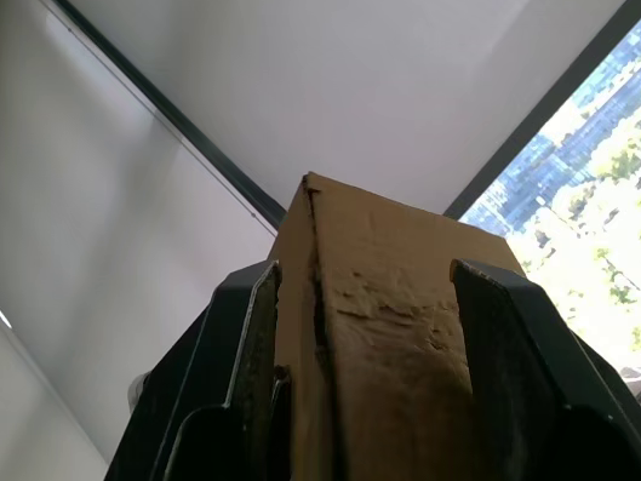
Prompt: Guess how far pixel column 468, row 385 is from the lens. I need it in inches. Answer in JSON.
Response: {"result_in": 3.6}

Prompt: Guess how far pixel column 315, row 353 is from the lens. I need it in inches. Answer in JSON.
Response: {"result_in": 3.6}

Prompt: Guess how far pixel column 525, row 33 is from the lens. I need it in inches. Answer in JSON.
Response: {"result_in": 27.2}

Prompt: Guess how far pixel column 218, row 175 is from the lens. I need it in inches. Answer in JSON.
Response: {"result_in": 39.4}

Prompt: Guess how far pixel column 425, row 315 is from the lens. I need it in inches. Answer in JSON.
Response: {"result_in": 4.1}

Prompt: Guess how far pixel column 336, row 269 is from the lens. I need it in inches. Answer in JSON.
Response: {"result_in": 4.1}

